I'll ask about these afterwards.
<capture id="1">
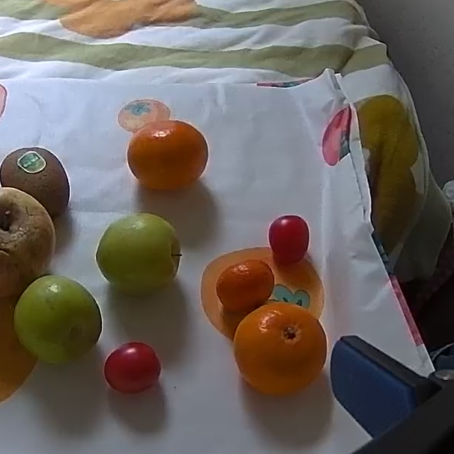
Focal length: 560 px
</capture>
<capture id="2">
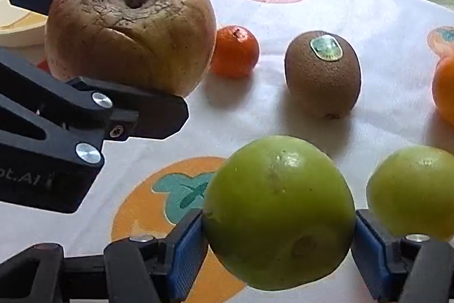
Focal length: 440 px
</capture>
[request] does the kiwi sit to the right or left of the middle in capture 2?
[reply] Right
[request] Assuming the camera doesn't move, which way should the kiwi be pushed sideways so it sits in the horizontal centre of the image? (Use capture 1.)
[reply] Right
